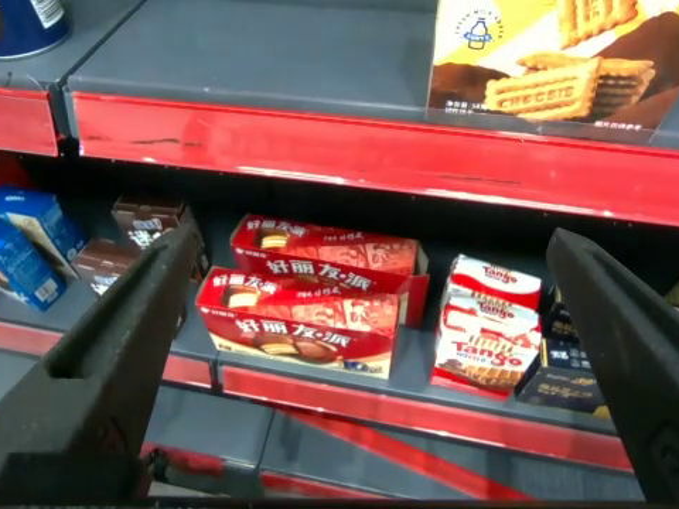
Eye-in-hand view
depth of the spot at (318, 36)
About 32.3 cm.
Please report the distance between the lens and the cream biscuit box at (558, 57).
About 21.4 cm.
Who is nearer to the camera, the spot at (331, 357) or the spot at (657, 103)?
The spot at (657, 103).
